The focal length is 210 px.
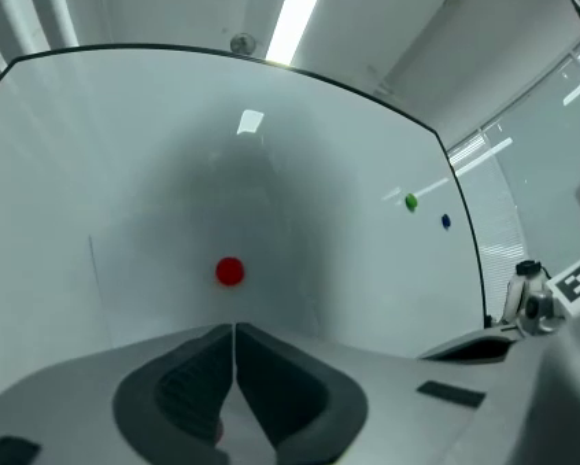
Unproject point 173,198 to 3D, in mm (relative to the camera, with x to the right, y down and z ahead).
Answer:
(-127, -38, 202)

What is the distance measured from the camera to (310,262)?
254 mm

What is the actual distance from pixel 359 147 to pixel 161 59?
0.400 m

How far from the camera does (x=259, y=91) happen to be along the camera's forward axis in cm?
31.6

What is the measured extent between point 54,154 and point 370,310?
0.465 meters

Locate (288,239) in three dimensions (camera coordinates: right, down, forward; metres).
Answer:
(-0.001, 0.008, 0.250)

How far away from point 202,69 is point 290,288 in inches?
15.17

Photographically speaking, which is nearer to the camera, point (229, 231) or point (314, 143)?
point (229, 231)

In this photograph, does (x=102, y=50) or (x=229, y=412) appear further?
(x=102, y=50)

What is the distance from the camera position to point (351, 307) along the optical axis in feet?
0.861

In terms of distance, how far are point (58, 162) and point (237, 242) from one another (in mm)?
250

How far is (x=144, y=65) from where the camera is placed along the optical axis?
0.236 m

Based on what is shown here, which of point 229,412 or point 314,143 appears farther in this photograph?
point 314,143

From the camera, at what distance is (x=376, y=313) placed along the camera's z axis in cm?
27.8

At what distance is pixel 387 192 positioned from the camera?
0.366 metres

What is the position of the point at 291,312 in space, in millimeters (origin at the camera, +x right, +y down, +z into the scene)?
(4, 88, 225)

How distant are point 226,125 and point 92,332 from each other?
0.994 feet

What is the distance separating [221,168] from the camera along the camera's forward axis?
0.786 ft

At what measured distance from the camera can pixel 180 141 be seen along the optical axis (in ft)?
0.737

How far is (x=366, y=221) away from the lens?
1.046 ft

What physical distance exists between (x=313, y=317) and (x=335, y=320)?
0.031m
